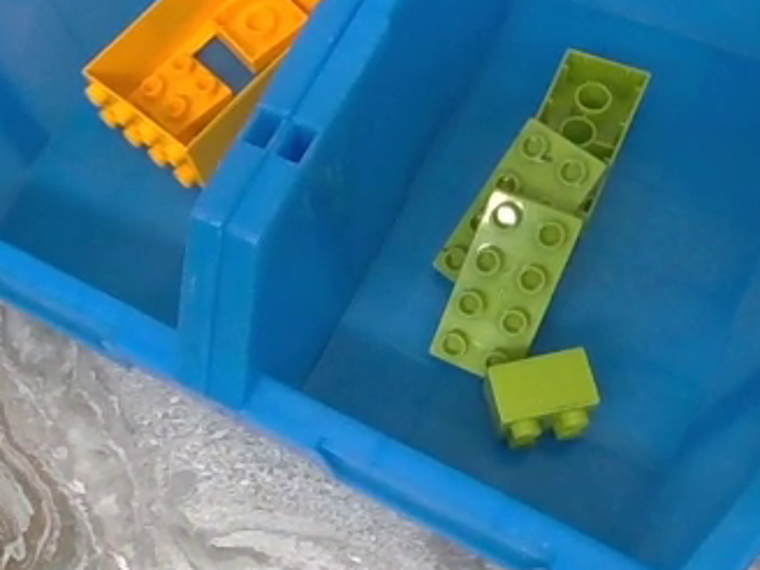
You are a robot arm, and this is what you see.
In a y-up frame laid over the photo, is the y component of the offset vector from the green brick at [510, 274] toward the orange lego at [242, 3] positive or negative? positive
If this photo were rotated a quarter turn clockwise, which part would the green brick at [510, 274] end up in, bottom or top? bottom
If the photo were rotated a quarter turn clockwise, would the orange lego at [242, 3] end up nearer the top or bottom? top
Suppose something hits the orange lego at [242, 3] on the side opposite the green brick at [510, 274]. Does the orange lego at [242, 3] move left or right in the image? right
